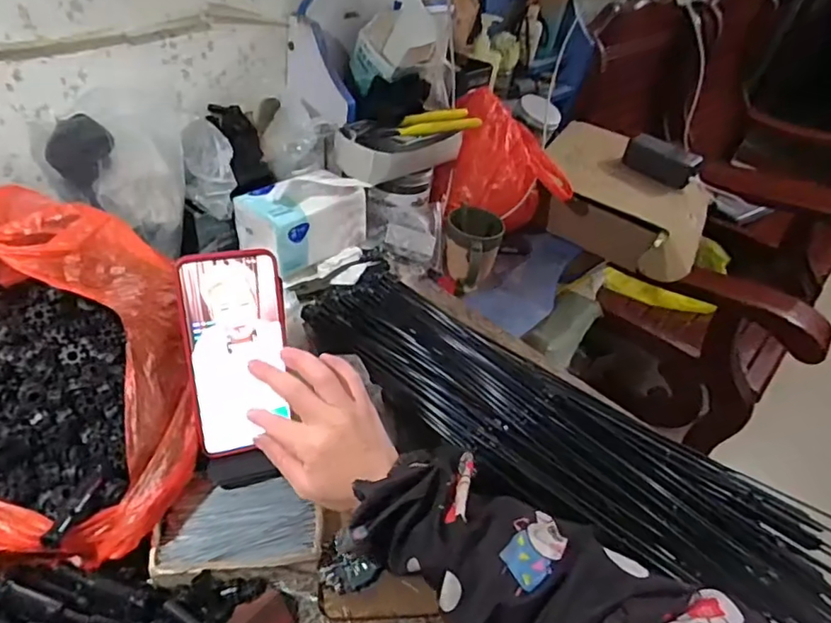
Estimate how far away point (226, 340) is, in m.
0.442
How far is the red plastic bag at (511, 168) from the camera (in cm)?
88.1
